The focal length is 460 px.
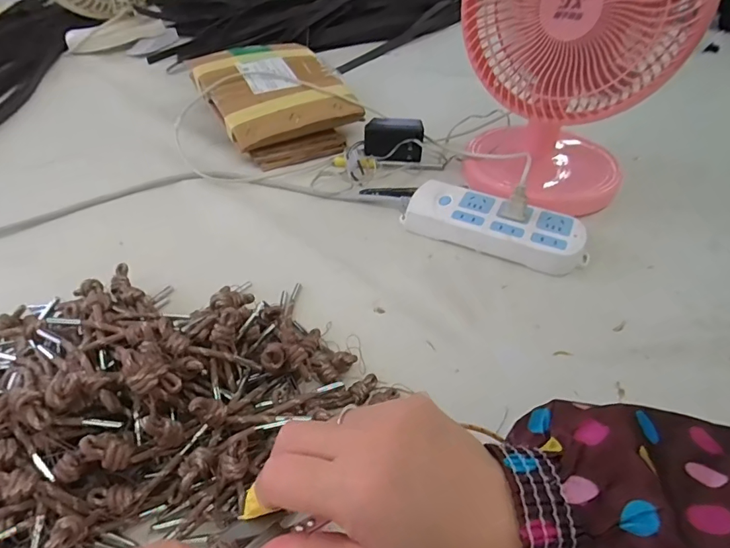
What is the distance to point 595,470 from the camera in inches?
8.17

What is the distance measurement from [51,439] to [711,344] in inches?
20.21

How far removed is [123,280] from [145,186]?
0.637 feet

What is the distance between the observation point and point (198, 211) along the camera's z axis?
1.720 ft

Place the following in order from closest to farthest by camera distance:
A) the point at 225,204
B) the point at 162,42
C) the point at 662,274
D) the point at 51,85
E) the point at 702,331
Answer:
1. the point at 702,331
2. the point at 662,274
3. the point at 225,204
4. the point at 51,85
5. the point at 162,42

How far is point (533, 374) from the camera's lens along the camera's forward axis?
380 mm

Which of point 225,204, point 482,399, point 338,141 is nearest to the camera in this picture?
point 482,399

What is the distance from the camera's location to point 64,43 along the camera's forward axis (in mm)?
849

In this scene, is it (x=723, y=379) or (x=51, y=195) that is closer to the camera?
(x=723, y=379)

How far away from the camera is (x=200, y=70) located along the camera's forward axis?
0.668 meters

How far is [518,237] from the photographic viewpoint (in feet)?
1.532

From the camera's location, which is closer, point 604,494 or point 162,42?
point 604,494

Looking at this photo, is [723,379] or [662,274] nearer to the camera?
[723,379]

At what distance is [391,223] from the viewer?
523 mm

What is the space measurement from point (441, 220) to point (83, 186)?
1.446 ft

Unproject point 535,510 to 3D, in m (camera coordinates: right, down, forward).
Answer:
(0.072, 0.100, 0.194)

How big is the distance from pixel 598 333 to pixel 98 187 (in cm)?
58.3

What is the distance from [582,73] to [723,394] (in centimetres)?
31.1

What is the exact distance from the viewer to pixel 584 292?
449 millimetres

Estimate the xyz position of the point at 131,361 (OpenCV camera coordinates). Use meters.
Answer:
(-0.147, 0.055, 0.285)

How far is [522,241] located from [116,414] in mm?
384

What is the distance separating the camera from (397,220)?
52.4cm

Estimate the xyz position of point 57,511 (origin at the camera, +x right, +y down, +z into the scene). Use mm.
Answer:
(-181, 140, 265)
